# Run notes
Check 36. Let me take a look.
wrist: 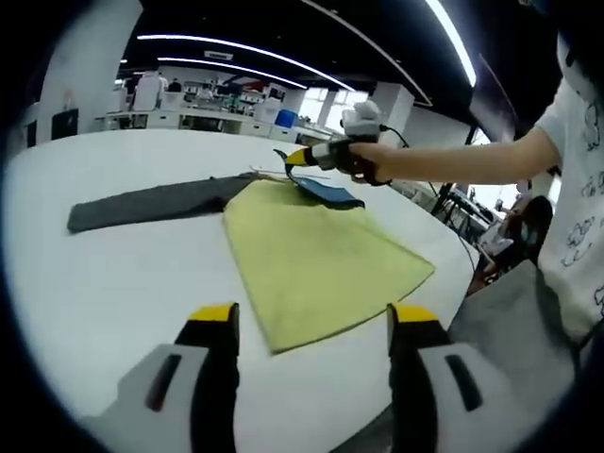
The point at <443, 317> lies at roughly 24.4cm from the camera.
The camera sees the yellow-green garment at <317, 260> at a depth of 28.3cm.
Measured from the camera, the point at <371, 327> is 20.5cm away.
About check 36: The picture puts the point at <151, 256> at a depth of 18.1cm.
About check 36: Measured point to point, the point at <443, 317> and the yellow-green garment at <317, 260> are 23.3cm apart.
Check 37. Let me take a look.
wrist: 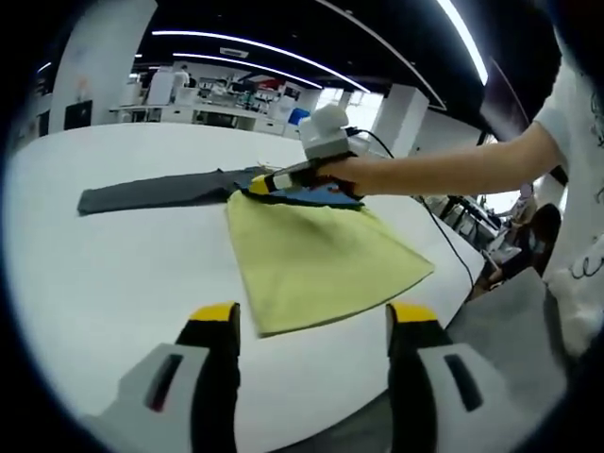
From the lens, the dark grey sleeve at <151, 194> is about 26.4cm away.
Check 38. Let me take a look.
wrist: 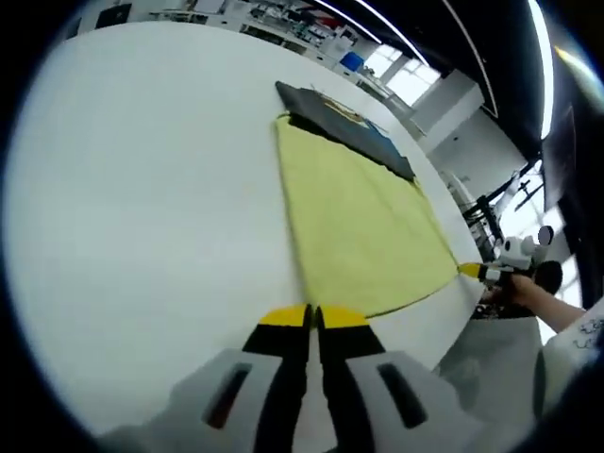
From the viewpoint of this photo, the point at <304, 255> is 14.8cm away.
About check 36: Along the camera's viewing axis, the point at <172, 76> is 379.8cm out.
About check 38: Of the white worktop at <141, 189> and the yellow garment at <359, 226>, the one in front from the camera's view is the white worktop.
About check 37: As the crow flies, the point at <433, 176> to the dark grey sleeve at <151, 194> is 44.7cm.
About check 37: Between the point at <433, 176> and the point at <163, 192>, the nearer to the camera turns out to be the point at <433, 176>.
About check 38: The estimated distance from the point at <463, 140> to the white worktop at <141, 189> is 569.8cm.
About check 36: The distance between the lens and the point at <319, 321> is 19.3cm.
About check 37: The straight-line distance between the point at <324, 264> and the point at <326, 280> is 3.2cm.
